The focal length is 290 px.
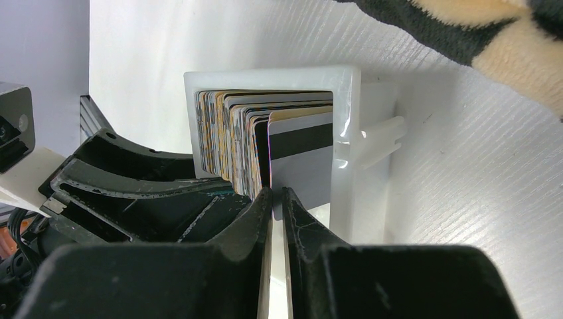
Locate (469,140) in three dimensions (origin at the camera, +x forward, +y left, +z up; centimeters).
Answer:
(15.8, -10.5, 1.1)

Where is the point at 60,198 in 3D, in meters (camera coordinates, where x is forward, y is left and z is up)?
(0.154, 0.119, -0.020)

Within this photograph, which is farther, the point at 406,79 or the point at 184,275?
the point at 406,79

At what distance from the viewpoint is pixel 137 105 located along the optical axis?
41.2 centimetres

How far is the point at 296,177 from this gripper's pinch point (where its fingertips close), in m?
0.013

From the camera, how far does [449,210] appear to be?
0.570 feet

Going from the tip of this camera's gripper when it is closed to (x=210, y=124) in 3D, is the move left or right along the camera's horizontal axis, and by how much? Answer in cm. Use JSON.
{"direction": "left", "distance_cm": 4.3}

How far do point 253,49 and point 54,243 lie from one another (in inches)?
7.92

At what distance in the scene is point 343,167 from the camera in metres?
0.139

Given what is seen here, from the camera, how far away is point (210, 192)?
18.9 centimetres

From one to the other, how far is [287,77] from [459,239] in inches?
5.58

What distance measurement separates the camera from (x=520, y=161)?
0.478 ft

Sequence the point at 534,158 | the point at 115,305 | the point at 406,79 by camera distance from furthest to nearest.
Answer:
1. the point at 406,79
2. the point at 534,158
3. the point at 115,305

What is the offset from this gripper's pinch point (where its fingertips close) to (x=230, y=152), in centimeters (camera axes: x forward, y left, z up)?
(2.4, 2.8, 2.2)

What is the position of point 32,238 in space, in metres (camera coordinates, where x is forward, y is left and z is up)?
(0.188, 0.164, -0.052)

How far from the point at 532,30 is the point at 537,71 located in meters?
0.014

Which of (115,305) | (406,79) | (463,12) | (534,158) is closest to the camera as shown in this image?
(115,305)

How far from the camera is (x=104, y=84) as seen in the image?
47.2cm

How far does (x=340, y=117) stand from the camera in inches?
5.20

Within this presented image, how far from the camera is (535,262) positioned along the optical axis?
15.2 cm

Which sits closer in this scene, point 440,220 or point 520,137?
point 520,137

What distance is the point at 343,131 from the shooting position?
13.3cm

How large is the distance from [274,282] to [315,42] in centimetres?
24.0

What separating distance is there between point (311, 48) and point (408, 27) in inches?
4.00

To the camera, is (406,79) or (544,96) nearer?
(544,96)

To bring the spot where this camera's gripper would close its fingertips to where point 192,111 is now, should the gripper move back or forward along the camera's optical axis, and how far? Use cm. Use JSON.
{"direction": "forward", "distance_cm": 4.3}

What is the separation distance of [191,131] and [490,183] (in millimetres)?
186
